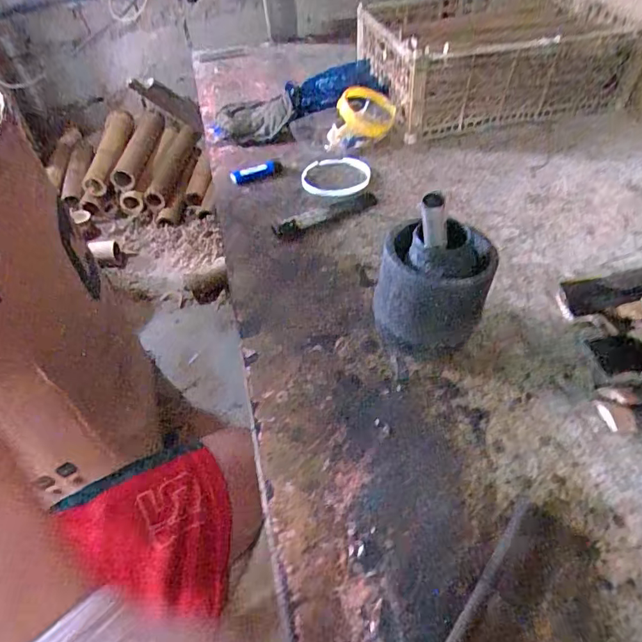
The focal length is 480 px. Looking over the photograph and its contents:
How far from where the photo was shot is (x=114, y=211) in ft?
4.975

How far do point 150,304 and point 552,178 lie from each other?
1.058m

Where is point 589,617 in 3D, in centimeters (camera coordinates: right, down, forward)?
(18.4, 20.3, 32.7)

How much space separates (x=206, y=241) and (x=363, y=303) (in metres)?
0.961

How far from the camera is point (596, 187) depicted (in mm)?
677

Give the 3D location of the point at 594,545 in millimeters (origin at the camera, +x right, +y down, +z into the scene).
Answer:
(205, 168, 358)

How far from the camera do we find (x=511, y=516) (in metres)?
0.372

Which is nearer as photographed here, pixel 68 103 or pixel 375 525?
pixel 375 525

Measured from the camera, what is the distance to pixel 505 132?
813 millimetres

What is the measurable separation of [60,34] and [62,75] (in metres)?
0.133

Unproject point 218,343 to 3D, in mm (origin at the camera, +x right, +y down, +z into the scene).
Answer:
(-247, 54, 1149)

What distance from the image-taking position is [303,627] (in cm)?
32.8

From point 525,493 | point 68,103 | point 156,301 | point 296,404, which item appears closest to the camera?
point 525,493

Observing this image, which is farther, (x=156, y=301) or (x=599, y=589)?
(x=156, y=301)

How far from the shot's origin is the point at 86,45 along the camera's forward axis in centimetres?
158.1

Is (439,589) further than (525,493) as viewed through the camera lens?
No

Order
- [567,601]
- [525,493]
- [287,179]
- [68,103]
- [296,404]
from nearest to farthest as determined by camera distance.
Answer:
1. [567,601]
2. [525,493]
3. [296,404]
4. [287,179]
5. [68,103]

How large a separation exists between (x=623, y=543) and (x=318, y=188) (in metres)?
0.551

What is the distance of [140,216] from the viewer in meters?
1.502

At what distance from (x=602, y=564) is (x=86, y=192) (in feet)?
5.306

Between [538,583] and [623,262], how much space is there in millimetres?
405

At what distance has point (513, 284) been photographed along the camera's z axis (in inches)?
21.98

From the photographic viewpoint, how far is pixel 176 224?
1.482 meters
